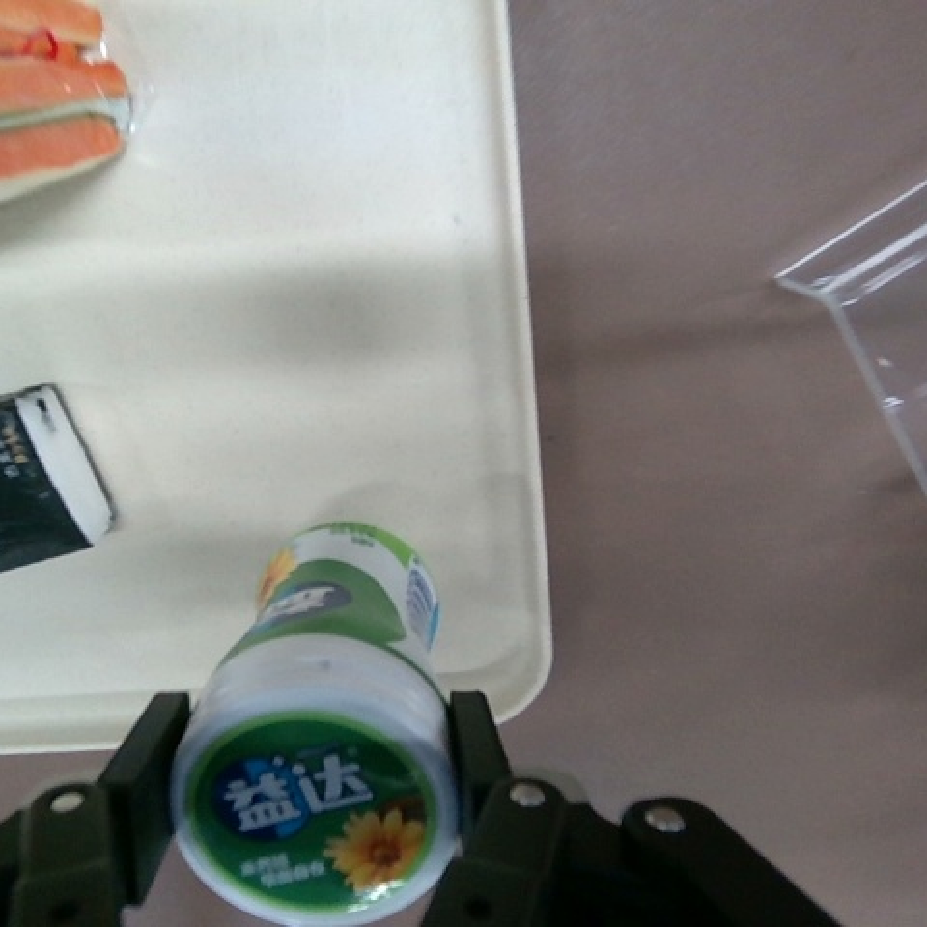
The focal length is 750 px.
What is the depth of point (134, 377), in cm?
25.1
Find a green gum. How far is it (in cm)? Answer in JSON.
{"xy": [317, 769], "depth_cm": 12.9}
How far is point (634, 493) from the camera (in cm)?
25.2
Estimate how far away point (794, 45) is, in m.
0.202
